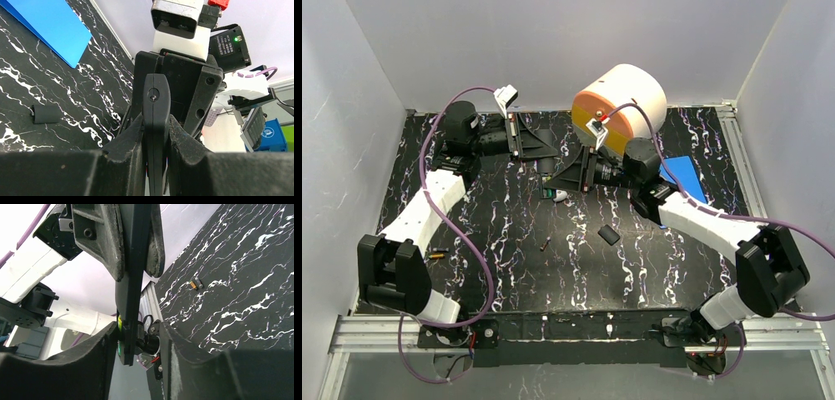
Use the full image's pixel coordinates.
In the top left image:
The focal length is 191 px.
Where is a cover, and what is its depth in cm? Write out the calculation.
Pixel: (46, 113)
Endpoints: (34, 114), (58, 113)
Size in pixels = √((58 − 34)² + (114 − 113)²) = 24 px
True size ≈ 5.0 cm
Depth = focal length × true size ÷ size in pixels = 191 × 5.0 ÷ 24 = 39.8 cm
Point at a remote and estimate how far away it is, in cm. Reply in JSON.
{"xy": [156, 112], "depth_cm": 8.7}
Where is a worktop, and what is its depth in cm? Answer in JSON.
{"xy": [20, 73], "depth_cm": 37.7}
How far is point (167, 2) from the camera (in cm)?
16.0
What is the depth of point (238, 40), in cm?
24.7
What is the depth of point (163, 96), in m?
0.092
